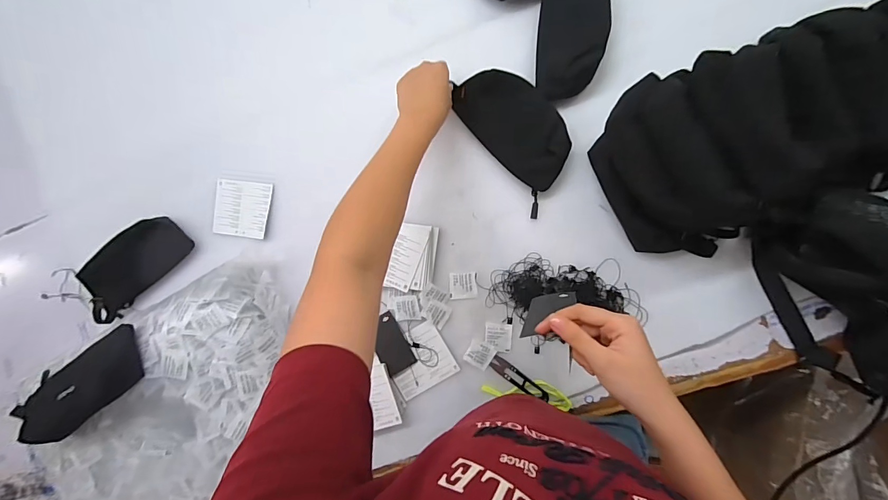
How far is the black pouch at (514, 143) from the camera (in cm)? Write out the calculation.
Edges: (474, 74), (554, 183)
Real size ≈ 19.1 cm
Size in pixels = √((554 − 474)² + (183 − 74)²) = 135 px
Focal length ≈ 400 px
Depth = focal length × real size ÷ size in pixels = 400 × 19.1 ÷ 135 = 56.6 cm
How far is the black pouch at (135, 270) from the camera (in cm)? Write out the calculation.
Edges: (93, 320), (189, 236)
Real size ≈ 21.1 cm
Size in pixels = √((189 − 93)² + (320 − 236)²) = 128 px
Depth = focal length × real size ÷ size in pixels = 400 × 21.1 ÷ 128 = 65.9 cm
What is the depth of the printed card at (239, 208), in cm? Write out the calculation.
Edges: (214, 205), (269, 212)
Real size ≈ 9.1 cm
Size in pixels = √((269 − 214)² + (212 − 205)²) = 55 px
Depth = focal length × real size ÷ size in pixels = 400 × 9.1 ÷ 55 = 66.2 cm
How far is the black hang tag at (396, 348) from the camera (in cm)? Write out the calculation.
Edges: (380, 315), (410, 366)
Real size ≈ 9.1 cm
Size in pixels = √((410 − 380)² + (366 − 315)²) = 59 px
Depth = focal length × real size ÷ size in pixels = 400 × 9.1 ÷ 59 = 61.7 cm
